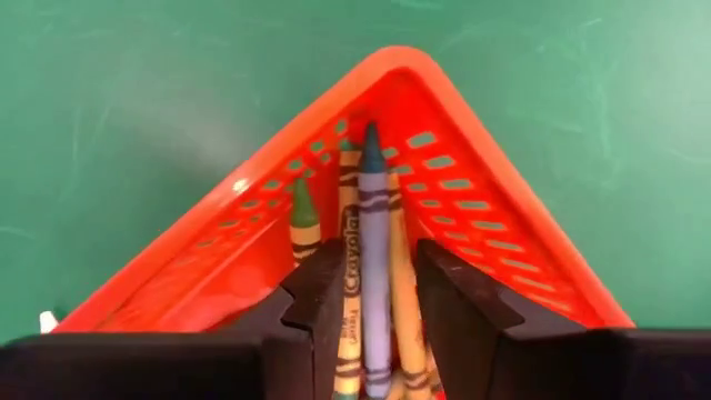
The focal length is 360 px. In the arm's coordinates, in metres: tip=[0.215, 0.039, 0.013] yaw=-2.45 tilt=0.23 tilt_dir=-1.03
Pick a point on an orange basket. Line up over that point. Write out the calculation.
Orange basket: pixel (467, 211)
Spot straight below the gripper: (388, 258)
Gap right in the image ≈ 0.020 m
Gap up in the image ≈ 0.016 m
Image right, in the arm's axes = (cos(yaw), sin(yaw)) = (cos(-2.45), sin(-2.45)) = (-0.770, -0.638)
Image up, in the arm's axes = (-sin(yaw), cos(yaw)) = (0.638, -0.770)
Move = gap right · image right + gap up · image up = 0.020 · (-0.770, -0.638) + 0.016 · (0.638, -0.770) = (-0.005, -0.025) m
Target = tip + move = (0.215, 0.039) + (-0.005, -0.025) = (0.210, 0.014) m
Length of the move = √((-0.005)² + (-0.025)²) = 0.025 m
Lined up already (within 0.02 m)? 0.025 ≥ 0.02, so no
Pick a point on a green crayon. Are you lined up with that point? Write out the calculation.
Green crayon: pixel (302, 222)
Spot straight below the gripper: (388, 258)
Gap right in the image ≈ -0.025 m
Gap up in the image ≈ 0.012 m
Image right, in the arm's axes = (cos(yaw), sin(yaw)) = (cos(-2.45), sin(-2.45)) = (-0.770, -0.638)
Image up, in the arm's axes = (-sin(yaw), cos(yaw)) = (0.638, -0.770)
Move = gap right · image right + gap up · image up = -0.025 · (-0.770, -0.638) + 0.012 · (0.638, -0.770) = (0.027, 0.007) m
Target = tip + move = (0.215, 0.039) + (0.027, 0.007) = (0.242, 0.046) m
Length of the move = √(0.027² + 0.007²) = 0.028 m
Lined up (within 0.02 m)? 0.028 ≥ 0.02, so no
